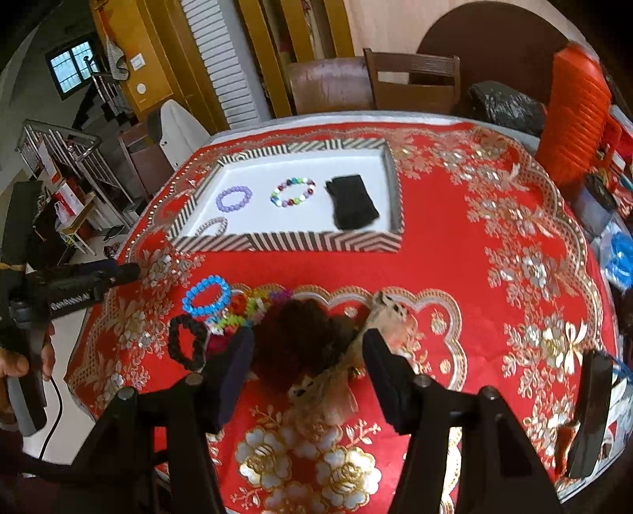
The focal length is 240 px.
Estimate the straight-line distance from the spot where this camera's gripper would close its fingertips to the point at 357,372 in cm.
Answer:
9.6

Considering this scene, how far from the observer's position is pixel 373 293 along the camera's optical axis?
24.8 cm

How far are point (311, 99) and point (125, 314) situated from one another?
3.474ft

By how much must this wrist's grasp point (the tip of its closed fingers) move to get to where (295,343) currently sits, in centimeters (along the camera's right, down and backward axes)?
(-1.1, 3.1, -8.7)

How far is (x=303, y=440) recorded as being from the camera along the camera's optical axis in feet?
0.58

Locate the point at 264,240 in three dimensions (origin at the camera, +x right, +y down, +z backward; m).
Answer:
(-0.050, -0.036, -0.290)

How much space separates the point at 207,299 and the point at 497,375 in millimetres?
341

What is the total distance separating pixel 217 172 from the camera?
43.6 centimetres

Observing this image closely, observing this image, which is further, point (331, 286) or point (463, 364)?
point (331, 286)

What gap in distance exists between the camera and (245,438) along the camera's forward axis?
0.18m

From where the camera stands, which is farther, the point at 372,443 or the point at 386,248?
the point at 386,248

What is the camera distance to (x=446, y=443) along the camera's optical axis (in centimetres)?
4.6

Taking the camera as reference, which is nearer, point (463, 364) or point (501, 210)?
point (463, 364)

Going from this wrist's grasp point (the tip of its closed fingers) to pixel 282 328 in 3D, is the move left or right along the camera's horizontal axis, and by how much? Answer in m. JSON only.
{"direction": "left", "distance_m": 0.023}

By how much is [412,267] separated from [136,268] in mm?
298

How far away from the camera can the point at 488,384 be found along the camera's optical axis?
163mm

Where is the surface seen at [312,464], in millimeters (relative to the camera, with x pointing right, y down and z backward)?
(6, 170, -162)

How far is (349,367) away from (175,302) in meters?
0.24

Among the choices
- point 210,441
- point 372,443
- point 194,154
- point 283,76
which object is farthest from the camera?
point 283,76

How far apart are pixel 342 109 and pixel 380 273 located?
0.95 metres

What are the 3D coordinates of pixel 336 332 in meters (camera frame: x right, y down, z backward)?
(0.027, 0.055, -0.208)

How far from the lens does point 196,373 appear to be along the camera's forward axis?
79 millimetres

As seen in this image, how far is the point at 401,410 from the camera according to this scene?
6.7 cm

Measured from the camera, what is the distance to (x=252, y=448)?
17.8 centimetres

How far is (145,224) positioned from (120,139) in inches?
36.32

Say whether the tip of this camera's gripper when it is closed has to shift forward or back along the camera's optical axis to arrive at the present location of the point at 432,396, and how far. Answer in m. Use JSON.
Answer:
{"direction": "back", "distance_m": 0.063}

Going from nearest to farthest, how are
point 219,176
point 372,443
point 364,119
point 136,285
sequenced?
point 372,443 → point 136,285 → point 219,176 → point 364,119
